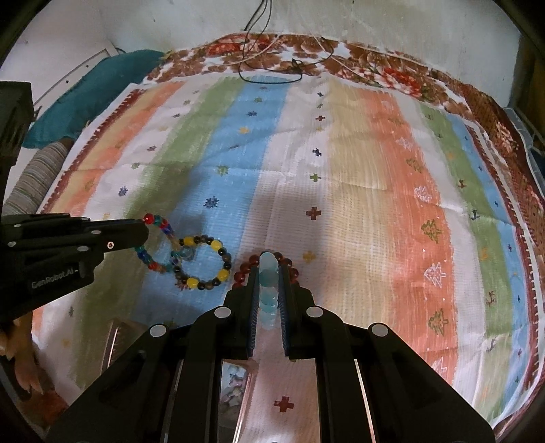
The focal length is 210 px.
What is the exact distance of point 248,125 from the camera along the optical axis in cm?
37.7

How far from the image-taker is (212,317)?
71 mm

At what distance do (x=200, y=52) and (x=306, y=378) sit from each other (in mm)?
1026

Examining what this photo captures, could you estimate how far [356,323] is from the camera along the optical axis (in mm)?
199

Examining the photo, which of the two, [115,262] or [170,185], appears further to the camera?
[170,185]

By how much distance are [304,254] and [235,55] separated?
76.7 centimetres

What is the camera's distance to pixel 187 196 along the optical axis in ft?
0.97

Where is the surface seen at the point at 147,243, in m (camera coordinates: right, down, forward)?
(-0.176, 0.029, 0.258)

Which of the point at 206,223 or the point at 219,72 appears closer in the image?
the point at 206,223

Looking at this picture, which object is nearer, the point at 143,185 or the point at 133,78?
the point at 143,185

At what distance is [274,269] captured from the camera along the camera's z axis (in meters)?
0.12

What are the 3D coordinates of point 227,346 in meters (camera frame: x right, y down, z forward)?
(-0.015, 0.043, 0.062)

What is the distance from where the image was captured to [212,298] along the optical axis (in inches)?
8.75

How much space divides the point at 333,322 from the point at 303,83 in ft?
1.88

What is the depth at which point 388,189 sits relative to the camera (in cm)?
28.5

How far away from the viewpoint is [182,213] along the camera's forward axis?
0.928 feet

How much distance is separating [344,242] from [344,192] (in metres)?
0.08
